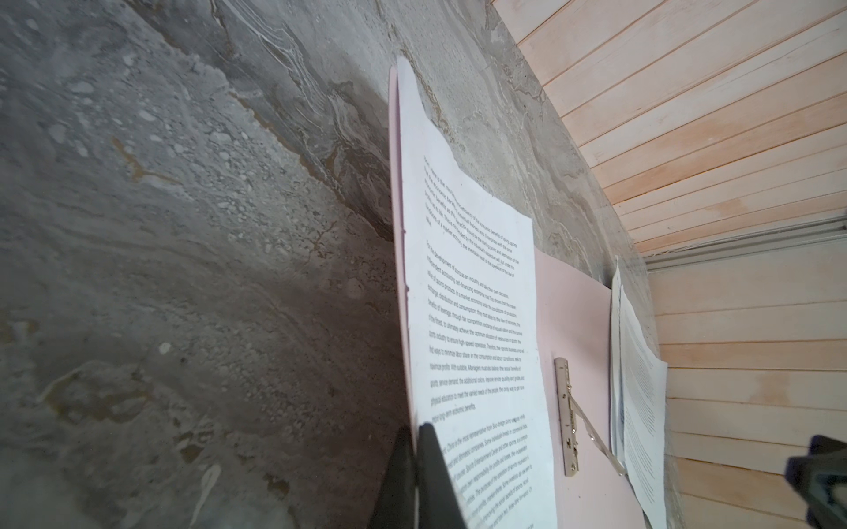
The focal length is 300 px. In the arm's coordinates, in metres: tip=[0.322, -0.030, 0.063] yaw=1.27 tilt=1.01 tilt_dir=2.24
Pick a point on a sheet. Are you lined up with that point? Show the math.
Sheet: at (469, 258)
Spot straight below the gripper: (331, 425)
Gap right in the picture ≈ 0.080 m
Gap up in the picture ≈ 0.087 m
Picture right, in the arm's axes = (cos(yaw), sin(yaw)) = (cos(1.27), sin(1.27)) = (0.296, 0.955)
Picture up, in the arm's axes = (-sin(yaw), cos(yaw)) = (-0.955, 0.296)
Move = gap right × picture right + gap up × picture up = 0.080 × (0.296, 0.955) + 0.087 × (-0.955, 0.296) = (-0.059, 0.102) m
Goal = tip + move = (0.322, -0.030) + (-0.059, 0.102) = (0.263, 0.072) m
Distance to move = √((-0.059)² + 0.102²) = 0.118 m
Lined up (within 0.02 m)? 0.118 ≥ 0.02, so no
